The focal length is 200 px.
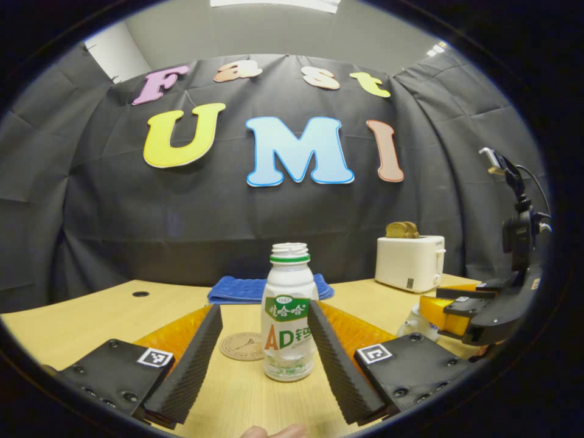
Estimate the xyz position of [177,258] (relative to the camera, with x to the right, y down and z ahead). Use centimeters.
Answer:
(-39.4, 15.7, 57.8)

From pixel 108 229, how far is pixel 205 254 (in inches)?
17.59

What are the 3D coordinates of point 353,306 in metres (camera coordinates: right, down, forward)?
(0.168, 0.252, 0.438)

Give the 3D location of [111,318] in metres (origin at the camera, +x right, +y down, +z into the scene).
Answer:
(-0.417, 0.278, 0.249)

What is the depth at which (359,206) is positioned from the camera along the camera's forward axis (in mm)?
687

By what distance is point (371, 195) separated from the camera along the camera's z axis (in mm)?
699

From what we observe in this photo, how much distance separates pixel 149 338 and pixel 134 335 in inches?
13.10

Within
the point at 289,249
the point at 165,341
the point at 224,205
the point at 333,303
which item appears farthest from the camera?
the point at 224,205

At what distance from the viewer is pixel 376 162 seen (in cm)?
71.2

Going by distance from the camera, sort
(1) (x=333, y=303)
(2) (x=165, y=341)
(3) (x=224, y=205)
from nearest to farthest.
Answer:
1. (2) (x=165, y=341)
2. (1) (x=333, y=303)
3. (3) (x=224, y=205)

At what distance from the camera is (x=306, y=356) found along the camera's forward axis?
0.586ft

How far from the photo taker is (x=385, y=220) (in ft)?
2.284

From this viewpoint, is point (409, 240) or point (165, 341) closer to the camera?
point (165, 341)

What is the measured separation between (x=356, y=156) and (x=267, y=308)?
0.704 m

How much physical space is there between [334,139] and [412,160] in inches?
16.03

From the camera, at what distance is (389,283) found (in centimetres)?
55.2

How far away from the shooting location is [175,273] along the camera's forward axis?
0.580m

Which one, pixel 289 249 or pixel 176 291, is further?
pixel 176 291

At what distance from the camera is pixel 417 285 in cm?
44.3

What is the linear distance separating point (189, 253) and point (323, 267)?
46.9cm

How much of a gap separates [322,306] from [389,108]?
3.562 feet

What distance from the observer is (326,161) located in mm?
672

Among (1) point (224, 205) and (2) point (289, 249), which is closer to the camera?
(2) point (289, 249)
